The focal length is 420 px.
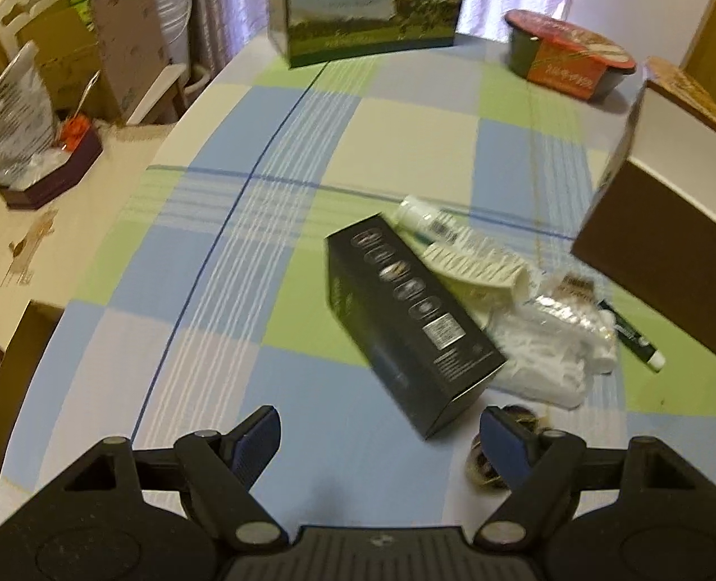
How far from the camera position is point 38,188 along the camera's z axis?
72.2 cm

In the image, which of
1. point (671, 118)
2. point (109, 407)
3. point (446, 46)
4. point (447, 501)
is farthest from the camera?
point (446, 46)

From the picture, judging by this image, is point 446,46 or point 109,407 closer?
point 109,407

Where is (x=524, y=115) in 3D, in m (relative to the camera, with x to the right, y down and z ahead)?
(0.211, -0.229, 0.477)

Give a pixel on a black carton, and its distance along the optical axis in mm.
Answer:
(411, 324), 223 mm

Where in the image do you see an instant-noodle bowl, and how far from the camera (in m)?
(568, 56), 0.455 m

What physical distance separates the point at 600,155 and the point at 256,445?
0.517m

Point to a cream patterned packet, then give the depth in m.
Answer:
[478, 268], 0.288 m

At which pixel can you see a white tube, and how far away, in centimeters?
[434,224], 34.2 centimeters

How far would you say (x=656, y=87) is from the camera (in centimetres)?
36.4

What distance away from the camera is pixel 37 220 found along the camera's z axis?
0.730 meters

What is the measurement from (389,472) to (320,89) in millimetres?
442

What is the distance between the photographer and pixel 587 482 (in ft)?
0.266

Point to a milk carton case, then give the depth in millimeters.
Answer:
[369, 5], 466 millimeters

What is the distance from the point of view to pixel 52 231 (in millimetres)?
709

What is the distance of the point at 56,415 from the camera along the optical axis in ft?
0.839

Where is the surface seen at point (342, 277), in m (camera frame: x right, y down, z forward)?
(-0.009, -0.008, 0.257)

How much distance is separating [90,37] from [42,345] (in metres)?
0.778

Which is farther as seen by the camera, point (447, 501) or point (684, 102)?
point (684, 102)

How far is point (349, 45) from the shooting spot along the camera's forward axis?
512 mm

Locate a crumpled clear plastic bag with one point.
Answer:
(547, 347)

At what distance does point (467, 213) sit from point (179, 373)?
284 mm

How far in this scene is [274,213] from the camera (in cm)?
37.0
